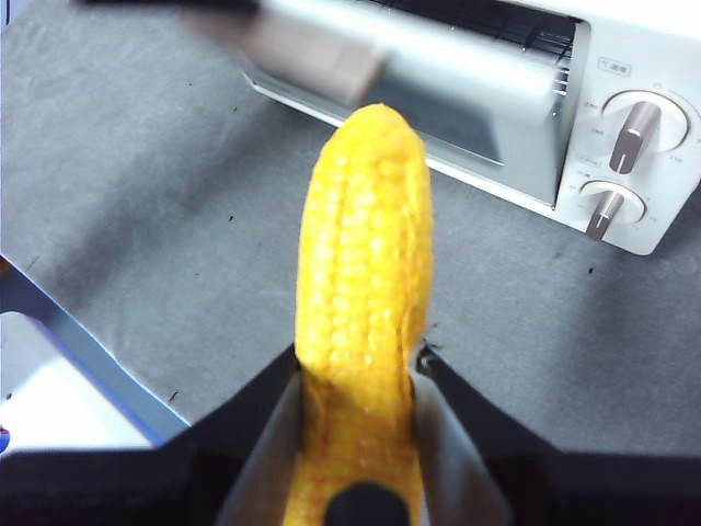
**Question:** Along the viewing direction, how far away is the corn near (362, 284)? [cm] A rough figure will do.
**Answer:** about 11 cm

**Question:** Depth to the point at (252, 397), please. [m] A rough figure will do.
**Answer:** about 0.10 m

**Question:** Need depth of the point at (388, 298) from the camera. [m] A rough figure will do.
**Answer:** about 0.11 m

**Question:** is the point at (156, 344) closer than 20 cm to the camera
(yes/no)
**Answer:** no

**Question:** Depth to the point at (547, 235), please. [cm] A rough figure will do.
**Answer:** about 37 cm

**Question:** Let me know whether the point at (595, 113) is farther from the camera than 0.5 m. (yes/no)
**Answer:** no

